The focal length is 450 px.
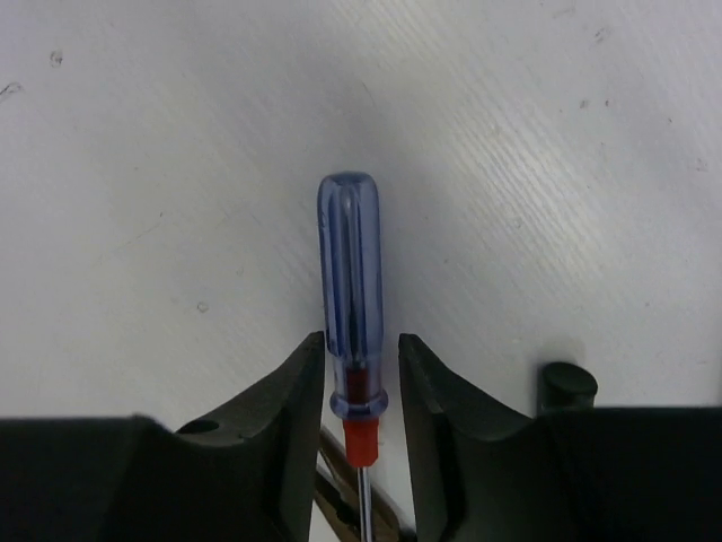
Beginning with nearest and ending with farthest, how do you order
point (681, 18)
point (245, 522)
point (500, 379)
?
point (245, 522) → point (681, 18) → point (500, 379)

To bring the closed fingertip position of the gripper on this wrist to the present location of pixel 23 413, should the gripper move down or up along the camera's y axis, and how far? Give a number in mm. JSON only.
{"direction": "down", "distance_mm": 34}

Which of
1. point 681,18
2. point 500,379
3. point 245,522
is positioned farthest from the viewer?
point 500,379

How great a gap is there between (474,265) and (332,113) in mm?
65

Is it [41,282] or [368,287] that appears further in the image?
[41,282]

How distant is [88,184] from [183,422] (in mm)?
95

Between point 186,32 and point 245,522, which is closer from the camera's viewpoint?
point 245,522

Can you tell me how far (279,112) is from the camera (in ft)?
0.437

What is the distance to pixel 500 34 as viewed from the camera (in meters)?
0.122

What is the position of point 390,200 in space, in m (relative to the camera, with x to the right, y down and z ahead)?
(0.008, -0.023, 0.139)

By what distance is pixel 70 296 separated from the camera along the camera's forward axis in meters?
0.160

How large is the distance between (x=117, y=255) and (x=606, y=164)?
0.161 metres

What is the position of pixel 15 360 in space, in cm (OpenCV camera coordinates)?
(-13.7, 3.4, 17.1)

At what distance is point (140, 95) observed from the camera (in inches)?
5.30

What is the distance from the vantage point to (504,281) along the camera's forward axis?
0.145 metres

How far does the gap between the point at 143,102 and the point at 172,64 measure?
15 millimetres

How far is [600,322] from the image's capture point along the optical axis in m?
0.147

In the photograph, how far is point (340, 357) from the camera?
14.1cm

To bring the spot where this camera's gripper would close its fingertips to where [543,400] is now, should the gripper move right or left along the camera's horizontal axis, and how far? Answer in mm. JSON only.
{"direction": "right", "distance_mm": 62}

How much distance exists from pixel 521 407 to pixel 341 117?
0.117 meters

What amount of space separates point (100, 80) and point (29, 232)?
0.197 ft

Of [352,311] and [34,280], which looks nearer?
[352,311]

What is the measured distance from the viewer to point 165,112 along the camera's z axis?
136mm

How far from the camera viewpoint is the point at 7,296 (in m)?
0.162

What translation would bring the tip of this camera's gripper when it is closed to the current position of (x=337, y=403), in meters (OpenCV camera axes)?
(-0.008, 0.020, 0.000)

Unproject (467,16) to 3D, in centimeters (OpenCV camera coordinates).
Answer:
(2.8, -7.1, 12.1)

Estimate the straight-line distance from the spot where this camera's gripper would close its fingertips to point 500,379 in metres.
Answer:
0.052
